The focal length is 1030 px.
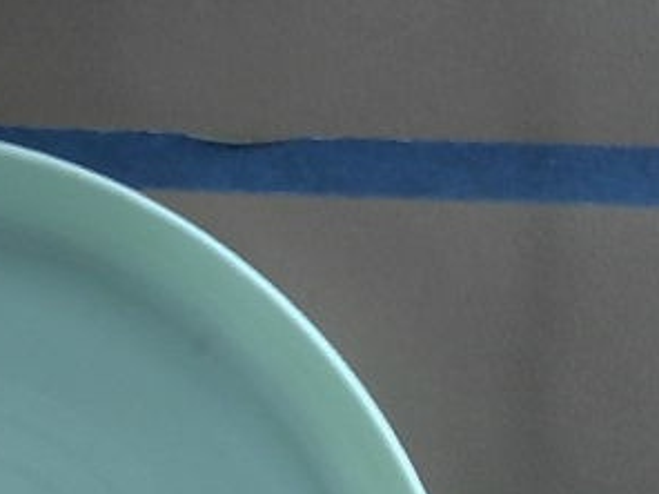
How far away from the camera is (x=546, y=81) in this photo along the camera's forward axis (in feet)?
0.575

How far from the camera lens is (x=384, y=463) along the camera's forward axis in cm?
15.8

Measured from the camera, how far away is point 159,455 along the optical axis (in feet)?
0.528

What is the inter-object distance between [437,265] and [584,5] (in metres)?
0.049

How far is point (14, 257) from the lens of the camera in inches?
6.33

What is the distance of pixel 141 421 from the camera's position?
0.161 metres

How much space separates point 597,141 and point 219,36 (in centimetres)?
6.5

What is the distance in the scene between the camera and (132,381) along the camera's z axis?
16.2 centimetres

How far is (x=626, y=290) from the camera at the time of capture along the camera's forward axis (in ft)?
0.562

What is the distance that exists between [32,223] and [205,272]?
0.028 meters

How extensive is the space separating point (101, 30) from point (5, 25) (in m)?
0.017

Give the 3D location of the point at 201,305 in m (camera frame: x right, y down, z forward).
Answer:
(-0.020, 0.009, 0.159)

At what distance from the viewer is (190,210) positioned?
6.85 inches

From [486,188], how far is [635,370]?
0.038 m

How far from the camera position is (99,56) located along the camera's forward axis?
6.97 inches

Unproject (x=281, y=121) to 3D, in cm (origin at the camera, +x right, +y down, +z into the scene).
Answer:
(-0.8, -2.1, 17.5)

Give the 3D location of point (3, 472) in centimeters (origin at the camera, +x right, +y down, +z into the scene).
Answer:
(-5.3, 3.6, 16.1)

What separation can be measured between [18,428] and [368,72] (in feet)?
0.269
